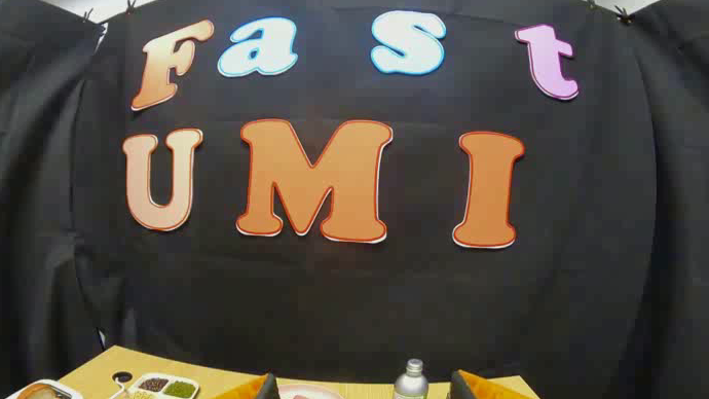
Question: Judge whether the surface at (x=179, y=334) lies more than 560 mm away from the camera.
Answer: Yes.

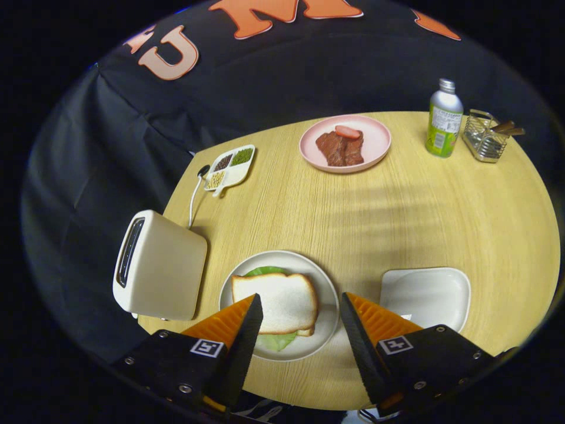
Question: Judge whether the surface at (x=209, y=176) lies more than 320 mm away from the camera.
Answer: Yes.

